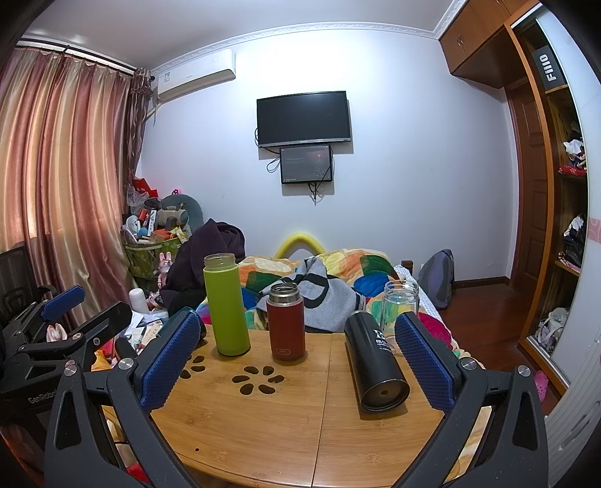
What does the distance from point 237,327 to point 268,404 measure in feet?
0.500

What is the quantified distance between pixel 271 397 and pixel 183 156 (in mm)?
2238

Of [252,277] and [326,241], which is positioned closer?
[252,277]

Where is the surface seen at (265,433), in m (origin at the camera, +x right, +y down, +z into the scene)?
(-0.036, 0.221, 0.214)

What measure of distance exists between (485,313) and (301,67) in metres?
2.592

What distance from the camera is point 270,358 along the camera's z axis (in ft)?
1.242

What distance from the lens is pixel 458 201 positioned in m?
1.645

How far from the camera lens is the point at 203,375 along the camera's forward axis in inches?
12.57

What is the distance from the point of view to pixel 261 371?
13.44 inches

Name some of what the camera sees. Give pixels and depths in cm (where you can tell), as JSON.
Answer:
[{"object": "shorter red cup", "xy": [285, 321], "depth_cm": 35.2}, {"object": "clear glass jar", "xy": [400, 302]}, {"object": "wardrobe", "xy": [556, 225]}, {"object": "wooden table", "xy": [263, 424], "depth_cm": 22.8}, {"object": "colourful quilt", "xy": [337, 269]}, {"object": "black cup", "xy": [375, 362], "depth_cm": 26.1}]

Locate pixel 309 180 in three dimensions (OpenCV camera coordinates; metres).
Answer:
(0.113, -0.538, 1.755)

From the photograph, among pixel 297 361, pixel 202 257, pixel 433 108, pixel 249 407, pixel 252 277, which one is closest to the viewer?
pixel 249 407

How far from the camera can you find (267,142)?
173.2 centimetres

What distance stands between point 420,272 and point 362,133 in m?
1.245

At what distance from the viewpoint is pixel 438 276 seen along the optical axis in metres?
1.561

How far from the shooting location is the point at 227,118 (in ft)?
5.838

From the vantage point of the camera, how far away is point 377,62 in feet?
4.734
